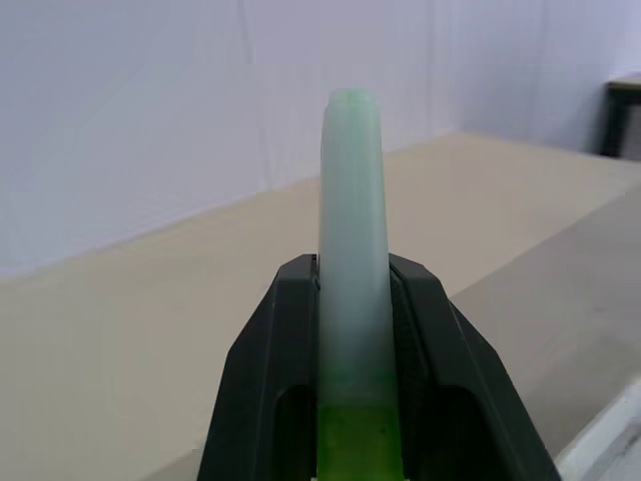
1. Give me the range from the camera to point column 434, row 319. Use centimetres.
6.6 cm
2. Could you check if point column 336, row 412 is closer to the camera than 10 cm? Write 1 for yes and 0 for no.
1
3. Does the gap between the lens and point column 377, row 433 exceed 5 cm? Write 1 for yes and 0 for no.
1
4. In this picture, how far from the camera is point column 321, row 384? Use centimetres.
7.1 cm
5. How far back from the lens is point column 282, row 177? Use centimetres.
71.7 cm
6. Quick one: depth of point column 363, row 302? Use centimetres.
7.6 cm
